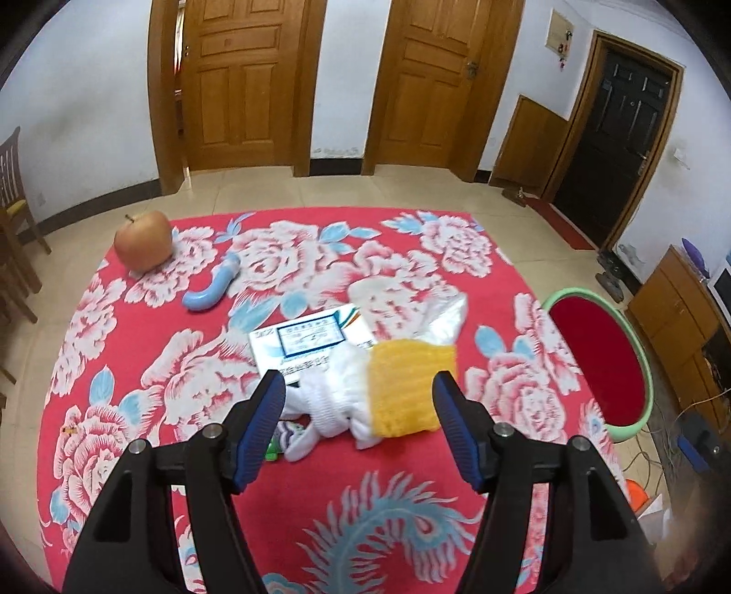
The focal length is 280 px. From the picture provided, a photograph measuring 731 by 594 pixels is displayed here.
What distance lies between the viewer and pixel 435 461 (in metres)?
0.17

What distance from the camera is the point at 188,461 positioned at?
57 millimetres

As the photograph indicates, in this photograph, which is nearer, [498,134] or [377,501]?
[377,501]

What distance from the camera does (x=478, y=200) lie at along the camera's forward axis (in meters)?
1.83

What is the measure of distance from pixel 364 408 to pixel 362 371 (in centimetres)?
2.1

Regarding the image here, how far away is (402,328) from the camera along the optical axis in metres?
0.25

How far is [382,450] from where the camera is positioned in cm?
17.2

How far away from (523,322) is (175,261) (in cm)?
39.4

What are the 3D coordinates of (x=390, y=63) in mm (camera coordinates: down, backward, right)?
(-1423, -1211, 168)

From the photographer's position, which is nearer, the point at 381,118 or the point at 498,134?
the point at 381,118

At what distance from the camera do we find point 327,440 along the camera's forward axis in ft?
0.56

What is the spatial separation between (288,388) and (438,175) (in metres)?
2.26

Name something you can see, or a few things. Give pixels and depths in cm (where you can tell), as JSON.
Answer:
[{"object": "small green-printed scrap", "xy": [274, 446]}, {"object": "apple", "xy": [144, 245], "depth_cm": 21.7}, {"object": "printed white packet", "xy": [311, 341], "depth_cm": 20.1}, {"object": "red flowered tablecloth", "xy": [137, 366], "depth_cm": 17.6}, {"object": "clear plastic wrapper", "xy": [443, 315]}, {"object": "yellow mesh sleeve", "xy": [407, 389]}]

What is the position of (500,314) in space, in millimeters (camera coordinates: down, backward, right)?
(12, -276, 148)

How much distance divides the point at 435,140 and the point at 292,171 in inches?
45.99

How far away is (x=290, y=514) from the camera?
0.13 m

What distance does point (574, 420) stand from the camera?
0.640 feet

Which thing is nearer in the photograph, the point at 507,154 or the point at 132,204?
the point at 132,204
